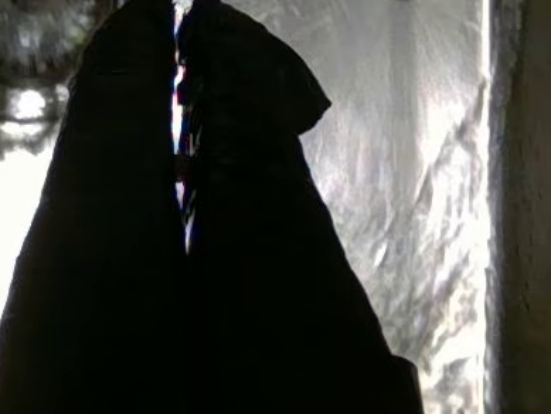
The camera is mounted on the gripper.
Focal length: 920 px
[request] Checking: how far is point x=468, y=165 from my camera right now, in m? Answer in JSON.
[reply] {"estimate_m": 0.51}
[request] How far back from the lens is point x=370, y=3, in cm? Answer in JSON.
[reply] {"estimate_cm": 47}
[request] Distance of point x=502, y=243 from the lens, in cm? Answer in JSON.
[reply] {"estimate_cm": 52}
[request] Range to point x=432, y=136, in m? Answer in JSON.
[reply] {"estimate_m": 0.50}
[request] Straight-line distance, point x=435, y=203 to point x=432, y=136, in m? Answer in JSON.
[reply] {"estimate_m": 0.03}
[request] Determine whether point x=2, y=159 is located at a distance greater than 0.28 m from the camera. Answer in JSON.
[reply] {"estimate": true}
